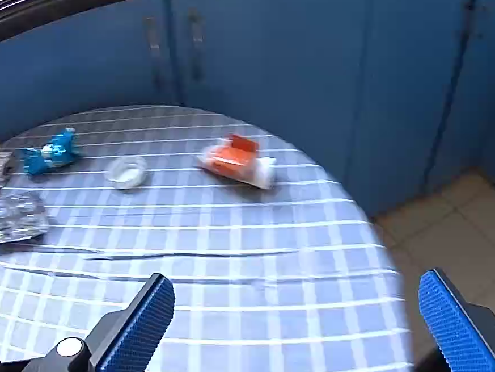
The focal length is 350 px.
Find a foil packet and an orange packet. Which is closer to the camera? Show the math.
Foil packet: pixel (15, 217), depth: about 26.3 cm
Orange packet: pixel (236, 161), depth: about 29.8 cm
Depths: 26.3 < 29.8
Answer: foil packet
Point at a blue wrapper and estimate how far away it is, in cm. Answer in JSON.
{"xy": [49, 153], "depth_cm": 30.9}
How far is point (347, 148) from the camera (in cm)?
79.7
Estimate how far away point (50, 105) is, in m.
0.397
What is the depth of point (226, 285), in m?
0.239
